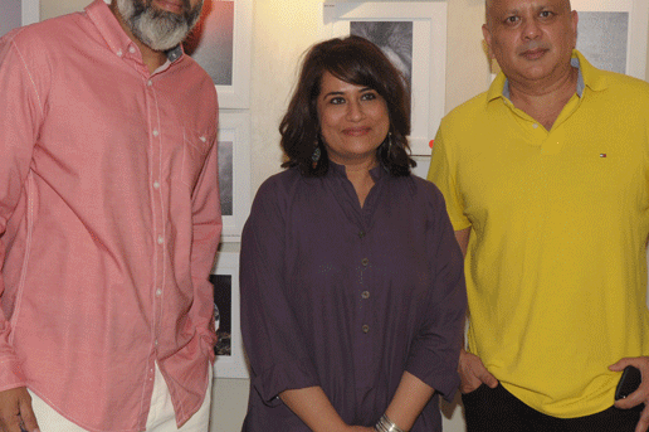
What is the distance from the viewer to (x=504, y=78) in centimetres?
213

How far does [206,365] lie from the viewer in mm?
1988

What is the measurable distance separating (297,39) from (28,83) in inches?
42.8

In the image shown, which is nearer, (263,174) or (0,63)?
(0,63)

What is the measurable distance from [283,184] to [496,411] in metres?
0.83

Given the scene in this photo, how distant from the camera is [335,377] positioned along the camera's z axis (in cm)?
187

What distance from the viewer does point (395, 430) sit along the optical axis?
1857mm

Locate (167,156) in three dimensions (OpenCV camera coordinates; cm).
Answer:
(-39, -15, 185)

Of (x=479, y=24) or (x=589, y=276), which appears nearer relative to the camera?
(x=589, y=276)

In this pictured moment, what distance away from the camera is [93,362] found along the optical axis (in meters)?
1.71

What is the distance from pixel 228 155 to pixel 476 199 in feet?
2.98

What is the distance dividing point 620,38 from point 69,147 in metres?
1.85

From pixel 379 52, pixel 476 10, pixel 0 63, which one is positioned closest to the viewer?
pixel 0 63

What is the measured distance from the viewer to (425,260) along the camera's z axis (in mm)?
1927

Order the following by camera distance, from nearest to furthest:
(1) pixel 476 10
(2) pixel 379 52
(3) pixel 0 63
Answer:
(3) pixel 0 63 < (2) pixel 379 52 < (1) pixel 476 10

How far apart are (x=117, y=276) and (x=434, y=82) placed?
132 centimetres

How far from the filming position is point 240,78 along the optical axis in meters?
2.53

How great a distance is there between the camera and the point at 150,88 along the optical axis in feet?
6.06

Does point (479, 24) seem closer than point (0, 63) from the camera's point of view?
No

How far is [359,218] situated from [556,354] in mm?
622

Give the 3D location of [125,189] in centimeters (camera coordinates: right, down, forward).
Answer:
(-47, -6, 175)

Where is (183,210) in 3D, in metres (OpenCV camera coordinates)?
(-0.36, -0.01, 1.88)

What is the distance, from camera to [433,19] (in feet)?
8.28
